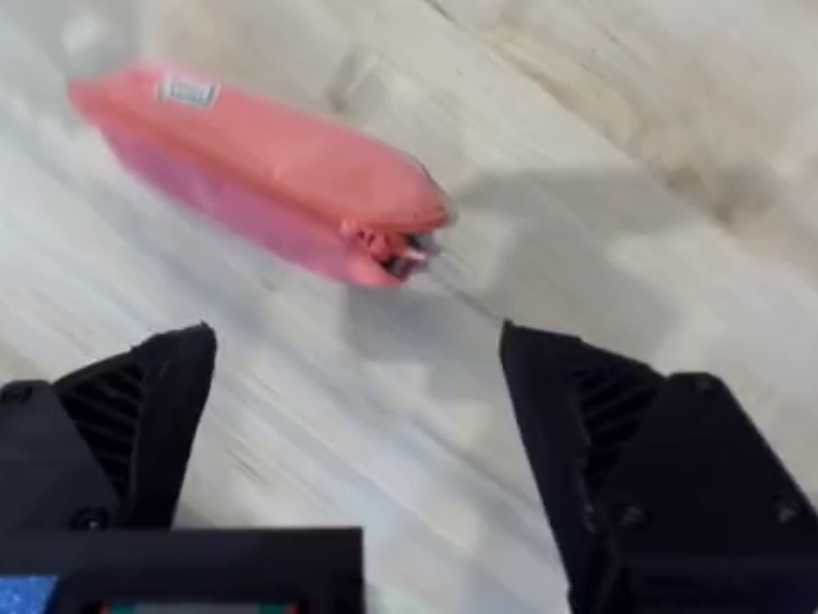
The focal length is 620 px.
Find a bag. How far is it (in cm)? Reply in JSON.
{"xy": [302, 185], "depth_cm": 33.8}
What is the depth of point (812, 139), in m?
0.370
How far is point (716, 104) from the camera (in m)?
0.375
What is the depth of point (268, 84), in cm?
41.6
